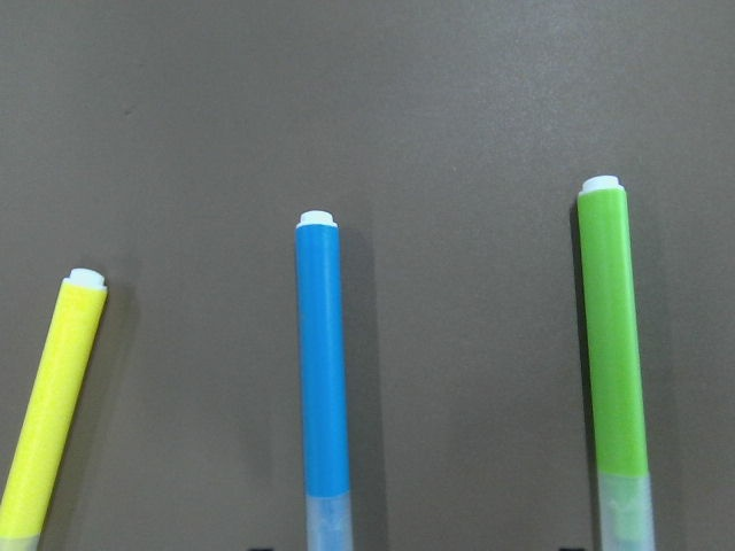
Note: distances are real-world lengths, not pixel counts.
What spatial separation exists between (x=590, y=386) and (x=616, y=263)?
0.043m

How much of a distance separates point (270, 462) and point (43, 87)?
0.602 feet

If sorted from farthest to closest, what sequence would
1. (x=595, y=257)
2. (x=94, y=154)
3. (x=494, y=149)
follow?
(x=94, y=154) → (x=494, y=149) → (x=595, y=257)

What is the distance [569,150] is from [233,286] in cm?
13.5

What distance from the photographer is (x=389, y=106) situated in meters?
0.204

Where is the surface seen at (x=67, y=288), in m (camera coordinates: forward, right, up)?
(0.196, -0.111, -0.006)

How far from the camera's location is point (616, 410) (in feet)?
0.553

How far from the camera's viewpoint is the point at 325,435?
0.583 feet

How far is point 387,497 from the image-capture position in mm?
185

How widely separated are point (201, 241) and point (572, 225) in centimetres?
13.9

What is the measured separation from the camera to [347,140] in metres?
0.205

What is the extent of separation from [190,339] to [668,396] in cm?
17.2

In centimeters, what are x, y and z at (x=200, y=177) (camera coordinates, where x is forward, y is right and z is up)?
(21.1, -6.7, 3.8)

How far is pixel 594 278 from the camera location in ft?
0.577

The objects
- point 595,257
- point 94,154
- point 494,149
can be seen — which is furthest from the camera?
point 94,154

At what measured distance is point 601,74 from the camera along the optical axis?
195 mm

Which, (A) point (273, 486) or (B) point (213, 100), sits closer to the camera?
(A) point (273, 486)

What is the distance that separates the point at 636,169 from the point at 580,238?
32 mm

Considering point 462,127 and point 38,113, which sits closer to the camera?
point 462,127

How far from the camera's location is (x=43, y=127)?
0.223 metres

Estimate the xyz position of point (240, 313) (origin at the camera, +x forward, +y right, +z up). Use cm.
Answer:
(20.1, -4.8, -1.5)

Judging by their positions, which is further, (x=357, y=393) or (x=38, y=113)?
(x=38, y=113)

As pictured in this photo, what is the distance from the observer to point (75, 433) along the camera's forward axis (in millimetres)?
203
